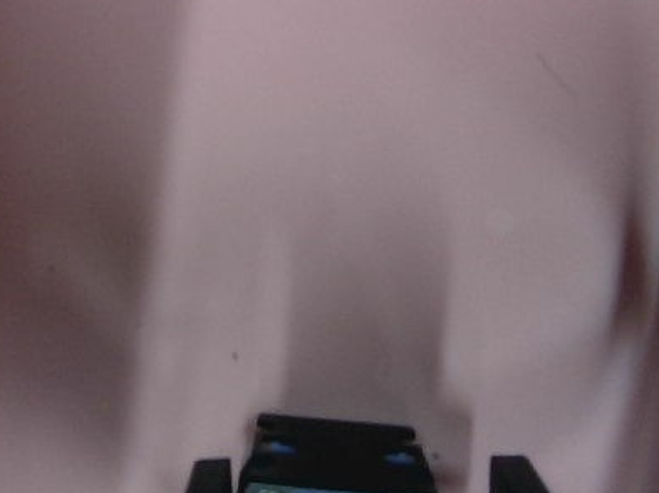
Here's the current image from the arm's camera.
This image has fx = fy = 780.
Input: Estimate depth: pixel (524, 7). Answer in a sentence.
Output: The depth of pixel (524, 7) is 14.3 centimeters.
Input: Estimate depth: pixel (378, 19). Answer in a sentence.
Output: The depth of pixel (378, 19) is 14.2 centimeters.
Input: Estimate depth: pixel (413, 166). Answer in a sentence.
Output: The depth of pixel (413, 166) is 14.8 centimeters.
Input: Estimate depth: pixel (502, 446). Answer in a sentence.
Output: The depth of pixel (502, 446) is 16.1 centimeters.
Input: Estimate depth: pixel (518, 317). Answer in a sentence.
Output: The depth of pixel (518, 317) is 15.5 centimeters.
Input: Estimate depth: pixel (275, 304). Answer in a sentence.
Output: The depth of pixel (275, 304) is 15.3 centimeters.
